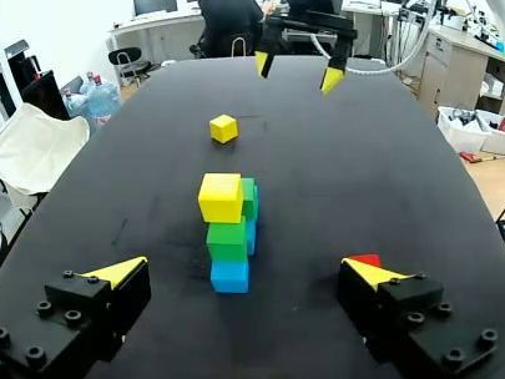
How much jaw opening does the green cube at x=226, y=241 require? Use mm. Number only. 31
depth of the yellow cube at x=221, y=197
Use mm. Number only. 202
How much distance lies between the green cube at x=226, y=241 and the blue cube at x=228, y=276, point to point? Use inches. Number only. 1.3
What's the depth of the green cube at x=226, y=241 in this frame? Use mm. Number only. 206
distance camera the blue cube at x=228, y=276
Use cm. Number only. 21.0
